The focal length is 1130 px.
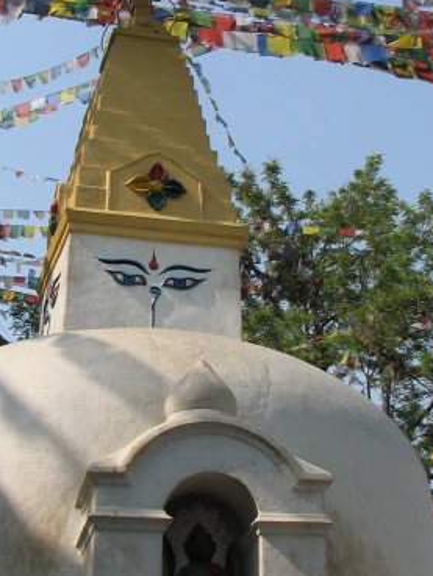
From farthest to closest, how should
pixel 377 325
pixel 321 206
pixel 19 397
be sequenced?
pixel 321 206 → pixel 377 325 → pixel 19 397

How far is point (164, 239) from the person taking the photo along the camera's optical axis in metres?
11.2

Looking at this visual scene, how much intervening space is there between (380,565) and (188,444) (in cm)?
192

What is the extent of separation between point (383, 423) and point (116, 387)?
2.30 m

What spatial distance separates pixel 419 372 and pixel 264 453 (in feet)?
33.8

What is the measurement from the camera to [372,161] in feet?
68.5

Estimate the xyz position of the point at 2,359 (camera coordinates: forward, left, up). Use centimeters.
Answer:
(871, 167, -56)

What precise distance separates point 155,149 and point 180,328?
2.07 m

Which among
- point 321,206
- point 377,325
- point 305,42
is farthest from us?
point 321,206

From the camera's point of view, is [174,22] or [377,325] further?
[377,325]

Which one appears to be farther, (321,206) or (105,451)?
(321,206)

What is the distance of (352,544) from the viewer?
316 inches

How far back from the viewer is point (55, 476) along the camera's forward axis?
7.78 m

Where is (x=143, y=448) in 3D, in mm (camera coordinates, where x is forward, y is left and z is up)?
(7064, 462, -1009)

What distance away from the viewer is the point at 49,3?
33.5 feet

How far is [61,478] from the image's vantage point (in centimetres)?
777

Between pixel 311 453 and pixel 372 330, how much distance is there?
30.0 ft

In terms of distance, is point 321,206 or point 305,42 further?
point 321,206

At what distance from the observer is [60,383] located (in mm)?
8280

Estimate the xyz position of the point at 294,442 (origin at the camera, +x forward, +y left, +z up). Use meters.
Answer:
(8.25, -0.57, -1.12)

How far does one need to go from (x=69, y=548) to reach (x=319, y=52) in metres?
4.89

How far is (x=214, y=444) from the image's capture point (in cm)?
726

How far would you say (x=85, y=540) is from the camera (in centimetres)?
719
